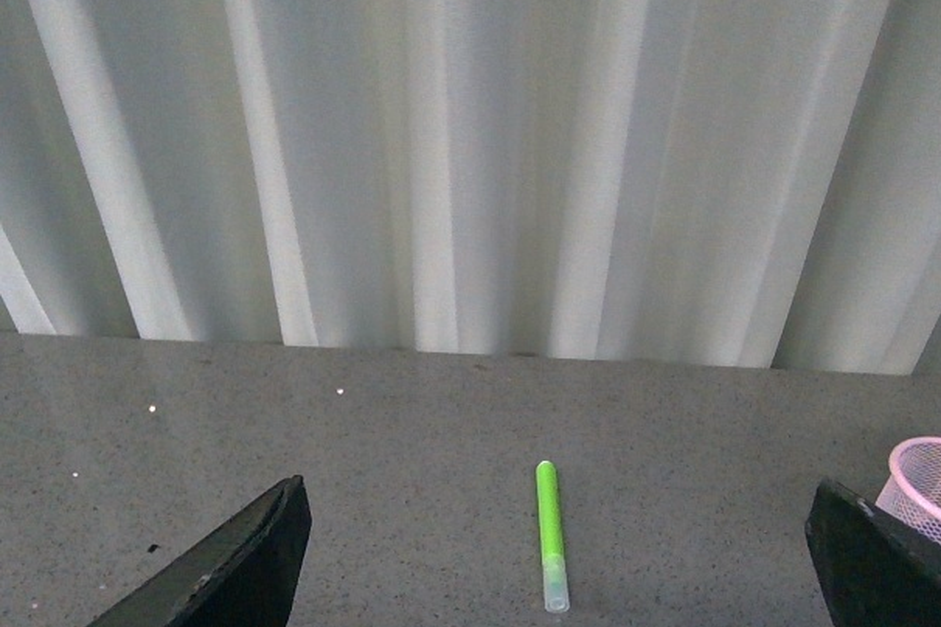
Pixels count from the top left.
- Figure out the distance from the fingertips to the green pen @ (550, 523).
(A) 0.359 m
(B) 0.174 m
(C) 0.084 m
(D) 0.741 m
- A
